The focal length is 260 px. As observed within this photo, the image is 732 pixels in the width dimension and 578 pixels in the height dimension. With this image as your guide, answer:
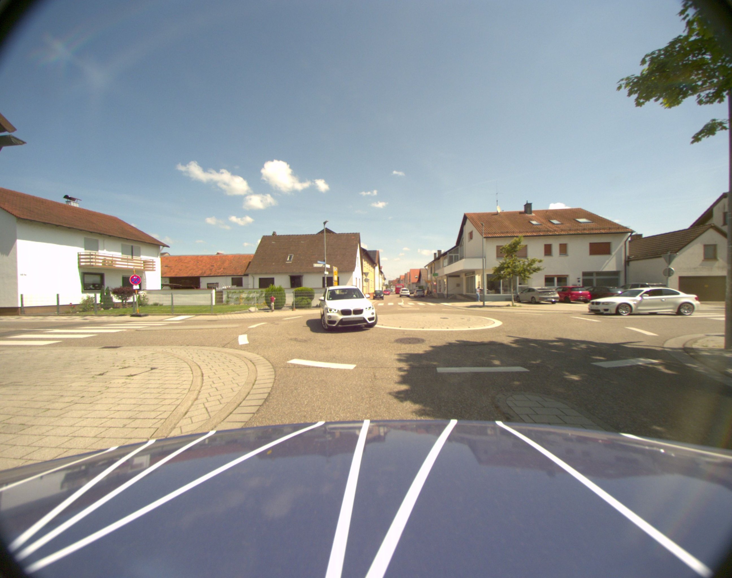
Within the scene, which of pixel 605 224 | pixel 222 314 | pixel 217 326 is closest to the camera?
pixel 217 326

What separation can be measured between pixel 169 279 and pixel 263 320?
2586cm

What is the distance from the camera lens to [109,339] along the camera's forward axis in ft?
29.7

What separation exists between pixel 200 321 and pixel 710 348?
782 inches

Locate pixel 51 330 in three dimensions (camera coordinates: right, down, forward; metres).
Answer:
(-13.86, 1.71, 11.28)

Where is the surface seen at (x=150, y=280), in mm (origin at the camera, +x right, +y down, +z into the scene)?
(-21195, -1156, 25136)

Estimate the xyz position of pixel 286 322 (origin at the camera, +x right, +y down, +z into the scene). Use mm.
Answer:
(-4111, 1530, 13010)

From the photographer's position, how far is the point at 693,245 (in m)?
21.0

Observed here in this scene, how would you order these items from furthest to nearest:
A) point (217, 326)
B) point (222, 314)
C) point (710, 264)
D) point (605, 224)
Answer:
point (605, 224)
point (710, 264)
point (222, 314)
point (217, 326)

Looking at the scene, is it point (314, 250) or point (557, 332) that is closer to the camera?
point (557, 332)

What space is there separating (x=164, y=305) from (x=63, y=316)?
26.2 ft

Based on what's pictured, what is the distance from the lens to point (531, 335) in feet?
28.4

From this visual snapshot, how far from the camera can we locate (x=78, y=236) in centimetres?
1934

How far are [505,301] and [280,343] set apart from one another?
2549 cm

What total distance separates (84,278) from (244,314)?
571 inches

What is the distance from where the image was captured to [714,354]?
20.5 feet

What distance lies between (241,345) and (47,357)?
4.75 metres

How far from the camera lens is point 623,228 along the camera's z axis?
82.2ft

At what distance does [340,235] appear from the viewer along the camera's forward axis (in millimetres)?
30433

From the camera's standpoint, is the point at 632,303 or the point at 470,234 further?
the point at 470,234

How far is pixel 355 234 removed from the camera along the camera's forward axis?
30.3 meters

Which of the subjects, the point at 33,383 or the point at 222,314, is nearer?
the point at 33,383

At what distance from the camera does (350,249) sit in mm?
28951
